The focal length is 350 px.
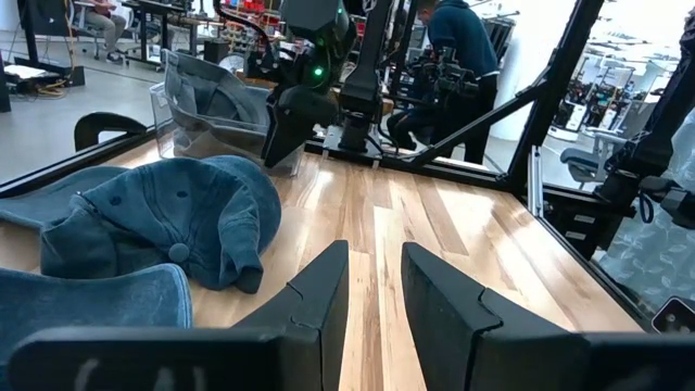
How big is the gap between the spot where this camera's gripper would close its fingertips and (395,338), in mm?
238

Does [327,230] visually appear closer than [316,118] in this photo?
No

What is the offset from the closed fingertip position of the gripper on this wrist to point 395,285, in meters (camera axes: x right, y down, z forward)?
(0.041, 0.076, 0.281)

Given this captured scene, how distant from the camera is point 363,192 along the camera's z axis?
2.001 feet

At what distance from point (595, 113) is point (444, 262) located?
4555 mm

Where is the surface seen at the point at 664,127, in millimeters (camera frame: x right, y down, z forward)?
(568, -129, 629)

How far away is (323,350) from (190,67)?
0.680 meters

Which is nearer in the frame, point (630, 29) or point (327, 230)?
point (327, 230)

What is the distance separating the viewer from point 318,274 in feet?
0.263

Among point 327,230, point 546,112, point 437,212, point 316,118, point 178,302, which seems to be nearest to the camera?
point 178,302

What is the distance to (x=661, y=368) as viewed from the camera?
3.5cm

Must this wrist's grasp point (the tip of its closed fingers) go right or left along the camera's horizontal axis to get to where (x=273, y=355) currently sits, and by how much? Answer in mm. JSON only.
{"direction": "left", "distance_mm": 18}

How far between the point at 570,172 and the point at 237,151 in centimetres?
371.4

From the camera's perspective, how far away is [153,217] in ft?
1.085

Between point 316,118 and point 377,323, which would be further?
point 316,118

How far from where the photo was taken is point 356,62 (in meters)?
0.677

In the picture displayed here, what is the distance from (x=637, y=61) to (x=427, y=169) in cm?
401.8

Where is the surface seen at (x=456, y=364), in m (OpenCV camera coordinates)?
(0.020, 0.031, 0.066)

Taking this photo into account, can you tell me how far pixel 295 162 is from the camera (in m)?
0.618

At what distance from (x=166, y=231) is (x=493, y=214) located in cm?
52.9

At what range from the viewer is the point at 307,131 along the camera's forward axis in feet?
1.440

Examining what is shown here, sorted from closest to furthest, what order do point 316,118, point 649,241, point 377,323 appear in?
1. point 377,323
2. point 316,118
3. point 649,241

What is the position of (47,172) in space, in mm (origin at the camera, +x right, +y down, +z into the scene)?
(-376, -33, 431)

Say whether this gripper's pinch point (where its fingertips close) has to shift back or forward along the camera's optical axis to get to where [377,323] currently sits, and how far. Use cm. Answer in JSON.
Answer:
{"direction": "forward", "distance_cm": 22.2}

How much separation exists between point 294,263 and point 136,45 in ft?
18.748

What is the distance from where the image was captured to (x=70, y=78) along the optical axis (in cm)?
362.7

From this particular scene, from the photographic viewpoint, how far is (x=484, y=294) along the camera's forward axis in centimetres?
7.0
